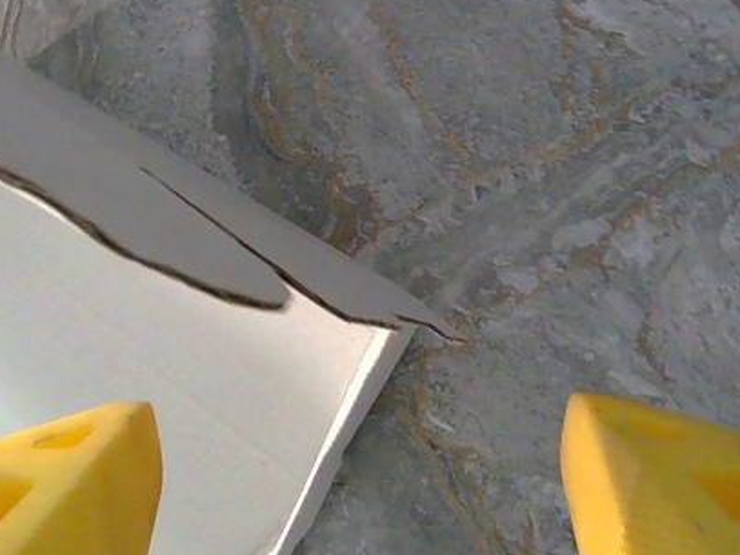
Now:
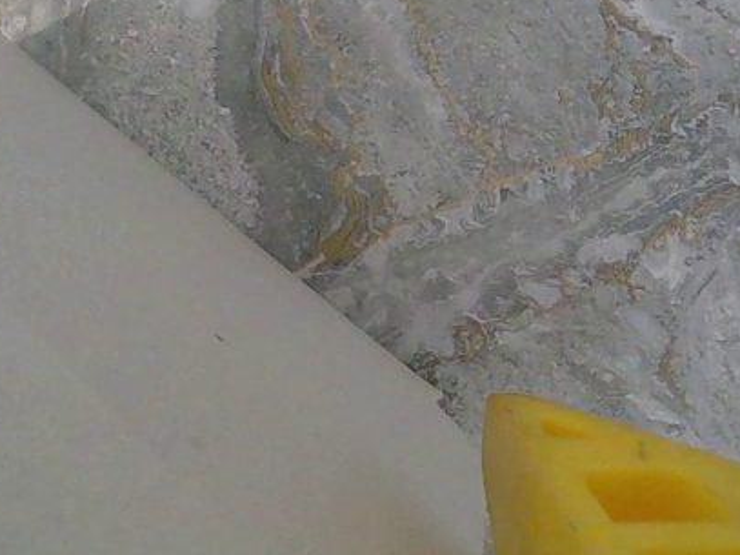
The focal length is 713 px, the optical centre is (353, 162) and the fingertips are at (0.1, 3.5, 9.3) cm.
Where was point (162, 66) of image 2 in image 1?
[165, 103]
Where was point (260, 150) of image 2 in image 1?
[256, 170]
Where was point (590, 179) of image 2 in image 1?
[557, 170]
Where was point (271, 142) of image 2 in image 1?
[265, 163]
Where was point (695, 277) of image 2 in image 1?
[664, 254]
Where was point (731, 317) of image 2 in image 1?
[702, 289]
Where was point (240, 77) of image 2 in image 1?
[235, 106]
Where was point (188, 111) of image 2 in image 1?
[190, 141]
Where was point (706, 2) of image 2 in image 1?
out of view
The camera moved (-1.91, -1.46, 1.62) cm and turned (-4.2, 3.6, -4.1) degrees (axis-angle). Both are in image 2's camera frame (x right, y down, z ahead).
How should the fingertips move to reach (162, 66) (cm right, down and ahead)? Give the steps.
Match in image 1: (165, 103)
Lens distortion: small
Corrected for the turn = (165, 103) rotated by (4.2, -3.6, 4.1) degrees = (121, 33)
Shift in x = 121 - 162 = -41 px
Pixels from centre = 121 - 353 = -232 px
Depth = (focal length · move right - pixels from centre · move ahead) / shift = (713 · (-1.91) - (-232) · 1.62) / (-41) = (-1361.83 - (-375.84)) / (-41) = -985.99 / (-41) = 24.0 cm
Right of the camera = (x - centre x) · depth / focal length = (162 - 353) · 24.0 / 713 = -6.4 cm
Down from the camera = (y - centre y) · depth / focal length = (66 - 162) · 24.0 / 713 = -3.2 cm
Offset = (right, down, depth) - fingertips = (-6.4, -3.2, 24.0) - (0.1, 3.5, 9.3) = (-6.5, -6.7, 14.7) cm
Between the fingers? no
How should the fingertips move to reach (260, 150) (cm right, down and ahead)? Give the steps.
Match in image 1: (256, 170)
Lens distortion: small
Corrected for the turn = (256, 170) rotated by (4.2, -3.6, 4.1) degrees = (211, 109)
Shift in x = 211 - 260 = -49 px
Pixels from centre = 211 - 353 = -142 px
Depth = (focal length · move right - pixels from centre · move ahead) / shift = (713 · (-1.91) - (-142) · 1.62) / (-49) = (-1361.83 - (-230.04)) / (-49) = -1131.79 / (-49) = 23.1 cm
Right of the camera = (x - centre x) · depth / focal length = (260 - 353) · 23.1 / 713 = -3.0 cm
Down from the camera = (y - centre y) · depth / focal length = (150 - 162) · 23.1 / 713 = -0.4 cm
Offset = (right, down, depth) - fingertips = (-3.0, -0.4, 23.1) - (0.1, 3.5, 9.3) = (-3.1, -3.9, 13.8) cm
Between the fingers? no
